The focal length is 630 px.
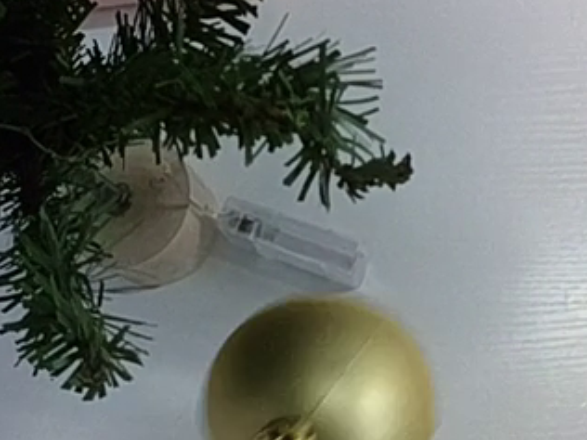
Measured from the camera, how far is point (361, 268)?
1.064 ft

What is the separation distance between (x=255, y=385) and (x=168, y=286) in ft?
0.745

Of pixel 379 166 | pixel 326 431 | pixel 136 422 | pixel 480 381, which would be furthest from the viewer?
pixel 136 422

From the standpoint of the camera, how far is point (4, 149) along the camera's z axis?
162 millimetres

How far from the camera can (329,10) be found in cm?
38.3

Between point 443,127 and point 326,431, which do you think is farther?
point 443,127

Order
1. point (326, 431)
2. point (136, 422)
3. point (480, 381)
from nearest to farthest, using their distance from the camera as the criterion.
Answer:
point (326, 431), point (480, 381), point (136, 422)

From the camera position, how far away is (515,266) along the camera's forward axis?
31.6cm

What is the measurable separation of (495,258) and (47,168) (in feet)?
0.771

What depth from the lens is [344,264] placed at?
31.5cm

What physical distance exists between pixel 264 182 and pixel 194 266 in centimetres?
6.2

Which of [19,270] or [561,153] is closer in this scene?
[19,270]

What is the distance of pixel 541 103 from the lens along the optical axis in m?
0.337

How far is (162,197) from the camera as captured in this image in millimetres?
317

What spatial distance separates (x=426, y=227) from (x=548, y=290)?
0.241 feet

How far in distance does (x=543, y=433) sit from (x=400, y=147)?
170mm

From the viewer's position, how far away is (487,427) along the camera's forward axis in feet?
0.969

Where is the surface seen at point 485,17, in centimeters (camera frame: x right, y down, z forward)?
(11.9, -11.9, 35.9)

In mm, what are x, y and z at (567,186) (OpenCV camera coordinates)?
(148, -15, 321)

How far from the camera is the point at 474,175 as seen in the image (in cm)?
33.4

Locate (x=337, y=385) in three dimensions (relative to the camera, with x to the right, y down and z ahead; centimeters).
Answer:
(0.9, 3.4, 13.0)

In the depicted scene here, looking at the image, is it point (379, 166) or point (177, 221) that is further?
point (177, 221)

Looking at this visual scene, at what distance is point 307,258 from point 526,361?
12.4cm
